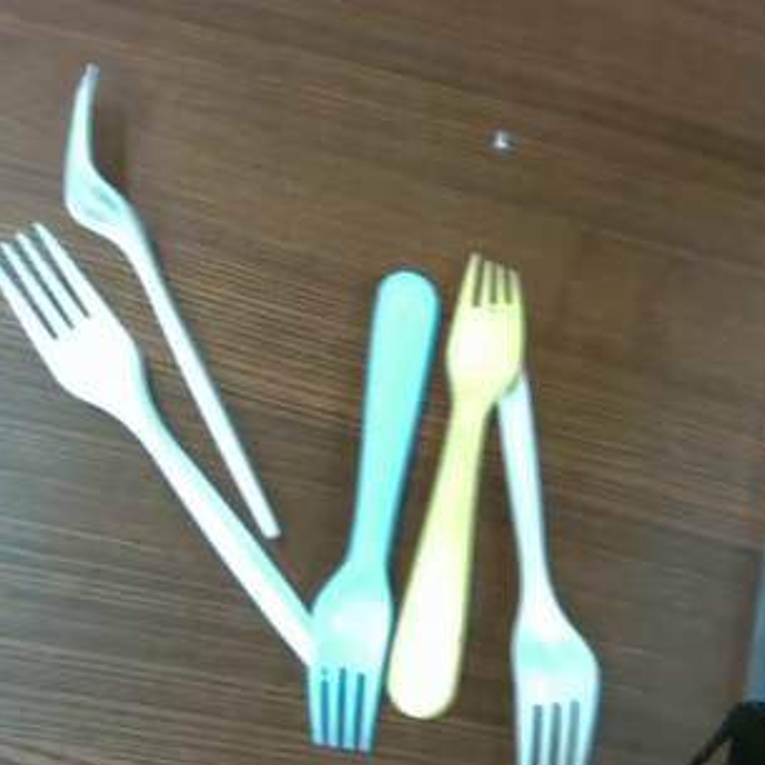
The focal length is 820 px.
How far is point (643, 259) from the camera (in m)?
0.31
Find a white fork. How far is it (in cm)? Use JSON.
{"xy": [555, 663], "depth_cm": 26.5}
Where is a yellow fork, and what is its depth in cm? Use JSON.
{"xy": [487, 322], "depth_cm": 28.3}
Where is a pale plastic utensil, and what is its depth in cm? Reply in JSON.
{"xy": [354, 598], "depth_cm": 26.1}
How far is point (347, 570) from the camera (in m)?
0.26
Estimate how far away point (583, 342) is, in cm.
29.7
